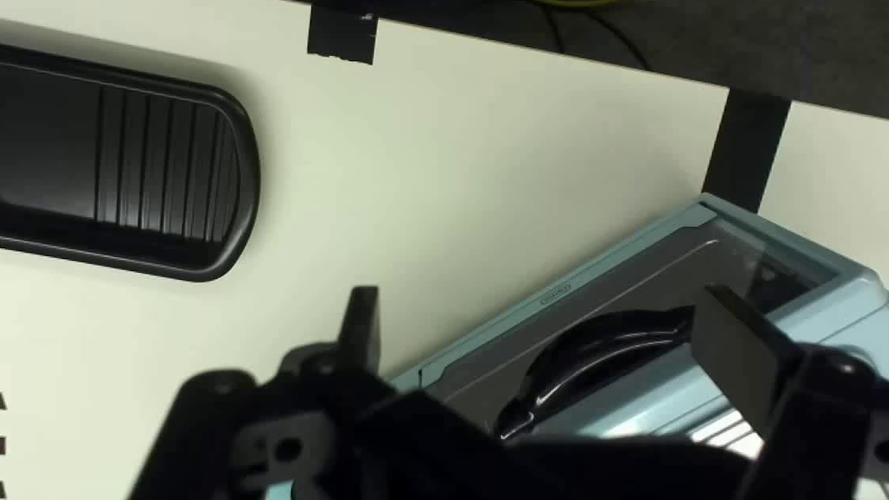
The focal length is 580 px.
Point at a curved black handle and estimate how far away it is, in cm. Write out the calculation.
Location: (618, 339)
Edges: (569, 327), (603, 385)
Size in the image = sqrt((603 - 569)**2 + (385 - 327)**2) = 67 px
Physical size ~ 3.7 cm
Depth = focal length * physical size / size in the image = 580 * 3.7 / 67 = 32.0 cm
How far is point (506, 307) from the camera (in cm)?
49.8
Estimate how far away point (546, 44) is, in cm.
118.7
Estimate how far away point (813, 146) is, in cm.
46.3
